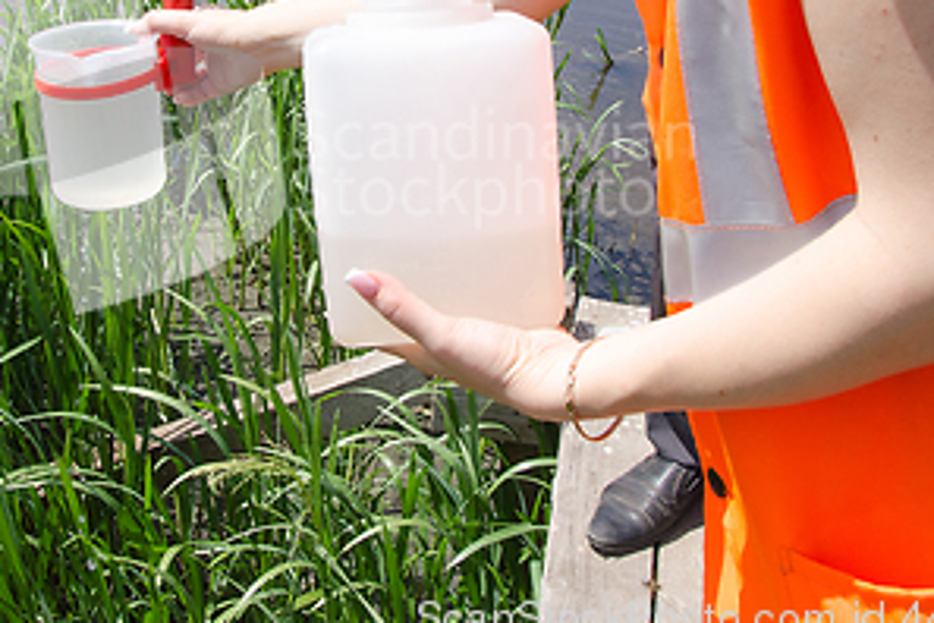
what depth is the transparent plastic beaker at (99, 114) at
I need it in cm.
109cm

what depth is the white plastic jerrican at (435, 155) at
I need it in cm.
91cm

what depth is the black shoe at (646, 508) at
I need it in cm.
142cm

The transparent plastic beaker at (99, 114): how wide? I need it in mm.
94mm

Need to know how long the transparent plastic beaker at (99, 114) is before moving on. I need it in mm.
149mm

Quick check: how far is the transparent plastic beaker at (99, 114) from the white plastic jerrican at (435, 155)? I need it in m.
0.30m

